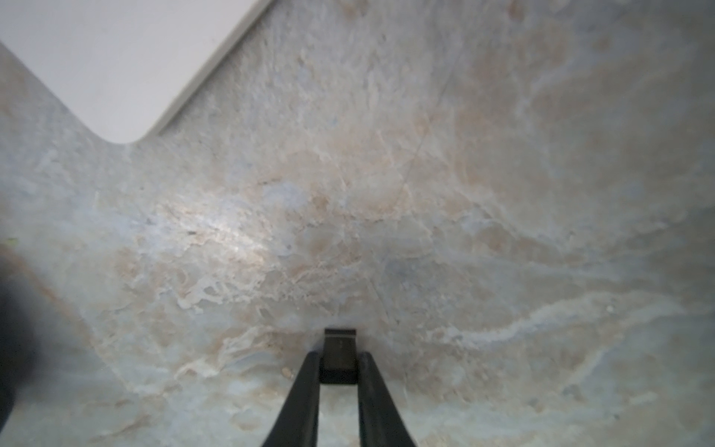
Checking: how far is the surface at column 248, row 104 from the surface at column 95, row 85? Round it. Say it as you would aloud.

Four centimetres.

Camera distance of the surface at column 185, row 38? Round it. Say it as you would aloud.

Six centimetres.

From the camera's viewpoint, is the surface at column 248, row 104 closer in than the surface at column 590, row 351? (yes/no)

Yes.

